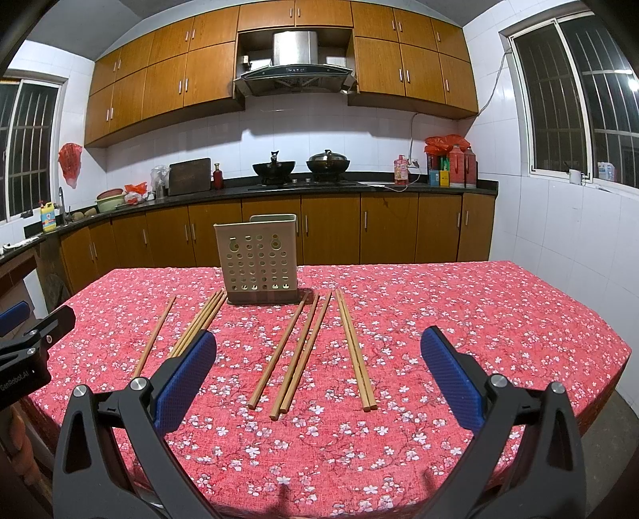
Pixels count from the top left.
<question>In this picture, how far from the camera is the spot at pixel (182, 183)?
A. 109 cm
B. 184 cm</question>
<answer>B.</answer>
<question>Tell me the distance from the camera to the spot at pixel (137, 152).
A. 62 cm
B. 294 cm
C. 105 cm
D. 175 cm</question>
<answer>D.</answer>
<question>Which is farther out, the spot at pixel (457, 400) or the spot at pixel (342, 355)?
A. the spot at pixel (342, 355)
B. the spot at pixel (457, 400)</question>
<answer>A.</answer>
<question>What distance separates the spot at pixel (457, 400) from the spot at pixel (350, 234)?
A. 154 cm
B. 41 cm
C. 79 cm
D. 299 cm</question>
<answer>A.</answer>
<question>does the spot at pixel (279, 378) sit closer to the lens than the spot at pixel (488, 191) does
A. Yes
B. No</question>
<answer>A.</answer>
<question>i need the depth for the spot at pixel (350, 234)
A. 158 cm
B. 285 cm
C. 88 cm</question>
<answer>A.</answer>
